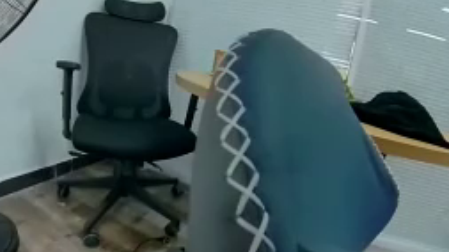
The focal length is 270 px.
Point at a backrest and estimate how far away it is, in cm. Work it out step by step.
Location: (126, 52)
Edge pixels: (88, 63), (169, 70)
Span in the image = √((169 − 88)² + (70 − 63)²) = 81 px
True span ≈ 42.6 cm
Distance = focal length × true span / span in the image = 270 × 42.6 / 81 = 142.0 cm
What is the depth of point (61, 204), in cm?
112.3
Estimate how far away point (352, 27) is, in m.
1.22
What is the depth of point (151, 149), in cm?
99.2
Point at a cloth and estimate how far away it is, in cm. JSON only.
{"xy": [394, 112], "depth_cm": 50.2}
